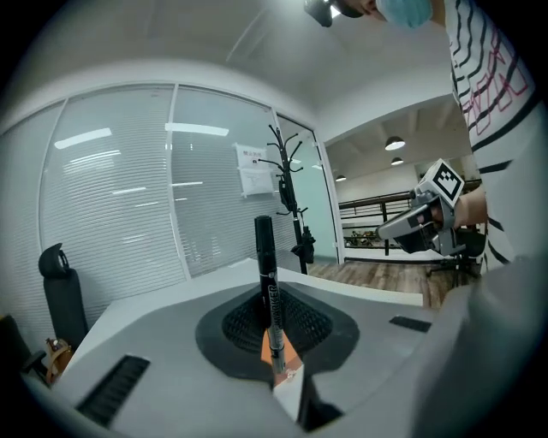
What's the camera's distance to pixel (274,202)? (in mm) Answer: 1249 mm
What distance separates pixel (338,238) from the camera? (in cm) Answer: 205.8 cm
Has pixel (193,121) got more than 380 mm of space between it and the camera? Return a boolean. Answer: true
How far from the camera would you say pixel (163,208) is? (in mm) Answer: 677 mm
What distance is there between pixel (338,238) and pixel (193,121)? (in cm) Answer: 244.0 cm
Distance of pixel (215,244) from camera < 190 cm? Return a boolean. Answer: true
